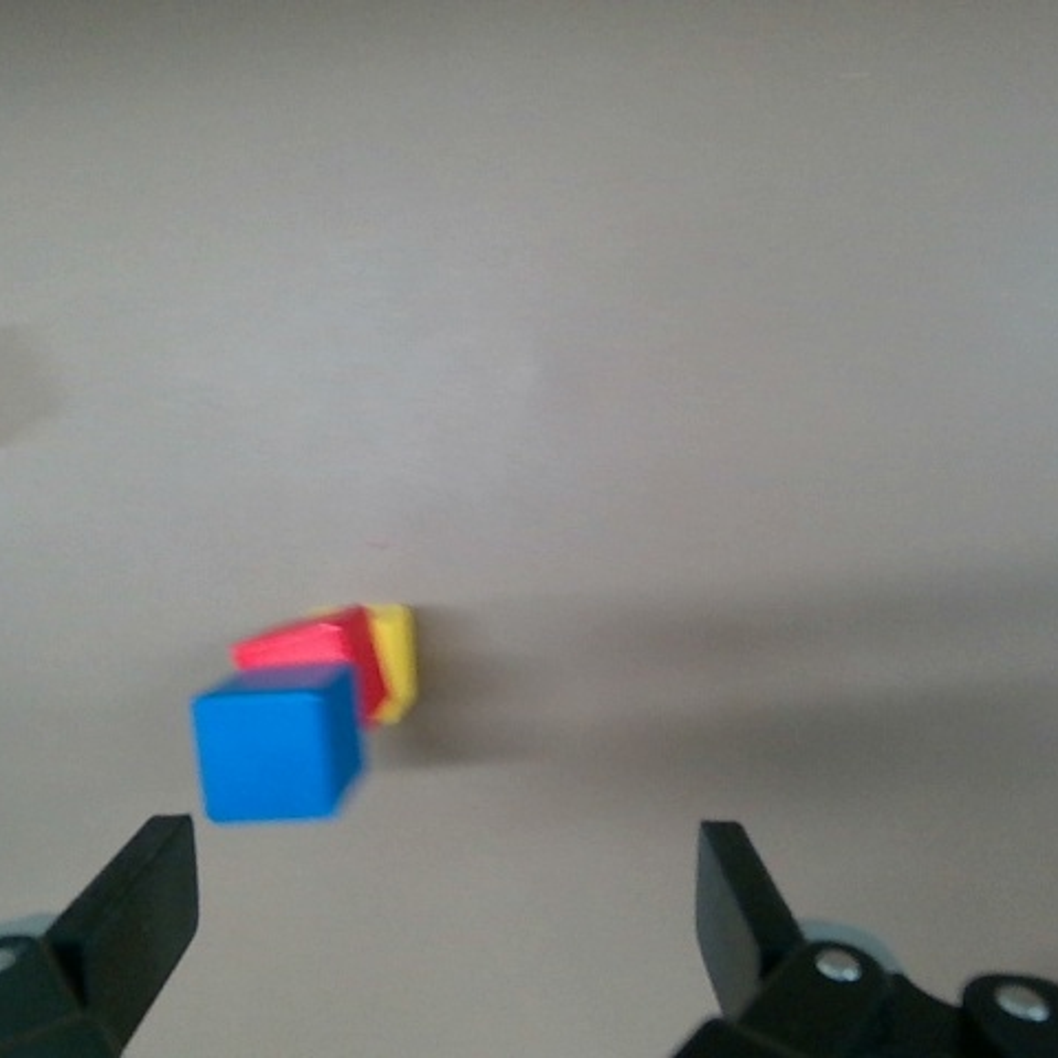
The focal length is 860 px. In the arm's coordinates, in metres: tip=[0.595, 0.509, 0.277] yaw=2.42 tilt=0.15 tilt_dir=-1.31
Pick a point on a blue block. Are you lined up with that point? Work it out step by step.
Blue block: at (276, 746)
Where the gripper would land: (554, 628)
Offset right in the picture ≈ -0.091 m
Offset up in the picture ≈ -0.021 m
Picture right, in the arm's axes = (cos(yaw), sin(yaw)) = (cos(2.42), sin(2.42)) = (-0.751, 0.661)
Picture up, in the arm's axes = (-sin(yaw), cos(yaw)) = (-0.661, -0.751)
Move = offset right · picture right + offset up · picture up = -0.091 · (-0.751, 0.661) + (-0.021) · (-0.661, -0.751) = (0.082, -0.044) m
Goal = tip + move = (0.595, 0.509) + (0.082, -0.044) = (0.677, 0.465) m
Length of the move = √(0.082² + (-0.044)²) = 0.093 m
Lined up (within 0.02 m)? 0.093 ≥ 0.02, so no
